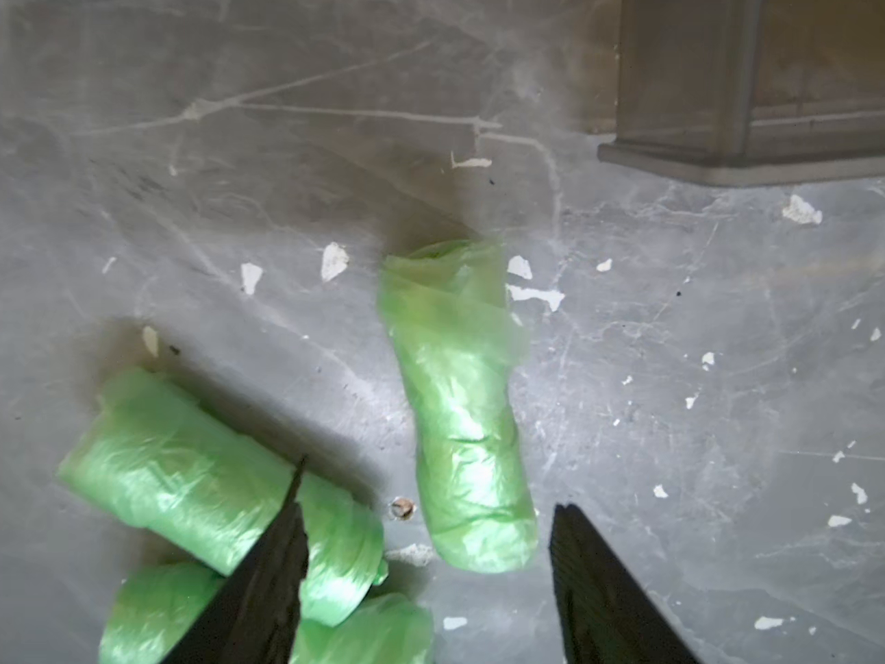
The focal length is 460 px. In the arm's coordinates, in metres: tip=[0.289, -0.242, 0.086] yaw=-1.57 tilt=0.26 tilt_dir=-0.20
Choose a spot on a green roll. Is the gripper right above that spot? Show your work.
Green roll: at (453, 332)
Where the gripper would land: (414, 407)
Offset right in the image ~ 0.011 m
Offset up in the image ~ 0.025 m
Image right, in the arm's axes = (cos(yaw), sin(yaw)) = (cos(-1.57), sin(-1.57)) = (0.001, -1.000)
Image up, in the arm's axes = (-sin(yaw), cos(yaw)) = (1.000, 0.001)
Move = offset right * image right + offset up * image up = 0.011 * (0.001, -1.000) + 0.025 * (1.000, 0.001) = (0.025, -0.011) m
Target = tip + move = (0.289, -0.242) + (0.025, -0.011) = (0.314, -0.253) m
Distance to move = sqrt(0.025**2 + (-0.011)**2) = 0.027 m
Lined up (within 0.02 m)? 0.027 >= 0.02, so no
